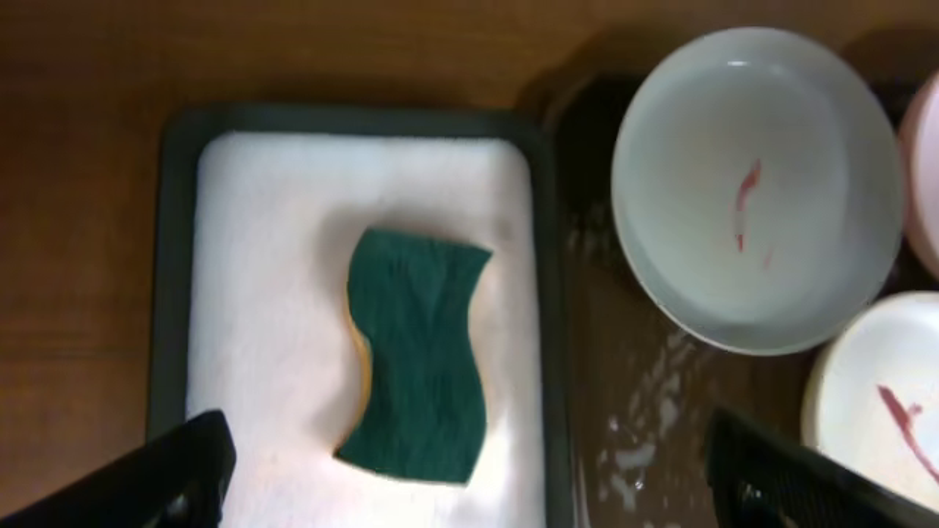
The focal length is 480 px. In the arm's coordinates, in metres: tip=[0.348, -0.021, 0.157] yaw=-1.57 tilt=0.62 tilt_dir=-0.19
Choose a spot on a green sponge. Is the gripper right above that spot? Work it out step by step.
Green sponge: pixel (418, 352)
Spot straight below the gripper: (428, 376)
Offset right in the image ≈ -0.005 m
Offset up in the image ≈ 0.011 m
Image right, in the arm's axes = (cos(yaw), sin(yaw)) = (cos(-1.57), sin(-1.57)) = (0.001, -1.000)
Image up, in the arm's axes = (-sin(yaw), cos(yaw)) = (1.000, 0.001)
Move = offset right × image right + offset up × image up = -0.005 × (0.001, -1.000) + 0.011 × (1.000, 0.001) = (0.011, 0.005) m
Goal = tip + move = (0.348, -0.021) + (0.011, 0.005) = (0.359, -0.016) m
Distance to move = √(0.011² + 0.005²) = 0.012 m
Lined up (within 0.02 m)? 0.012 < 0.02, so yes
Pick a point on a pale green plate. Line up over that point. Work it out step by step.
Pale green plate: pixel (756, 184)
Spot straight below the gripper: (428, 376)
Offset right in the image ≈ 0.198 m
Offset up in the image ≈ 0.114 m
Image right, in the arm's axes = (cos(yaw), sin(yaw)) = (cos(-1.57), sin(-1.57)) = (0.001, -1.000)
Image up, in the arm's axes = (-sin(yaw), cos(yaw)) = (1.000, 0.001)
Move = offset right × image right + offset up × image up = 0.198 × (0.001, -1.000) + 0.114 × (1.000, 0.001) = (0.114, -0.198) m
Goal = tip + move = (0.348, -0.021) + (0.114, -0.198) = (0.462, -0.219) m
Distance to move = √(0.114² + (-0.198)²) = 0.228 m
Lined up before the move (within 0.02 m)? 0.228 ≥ 0.02, so no
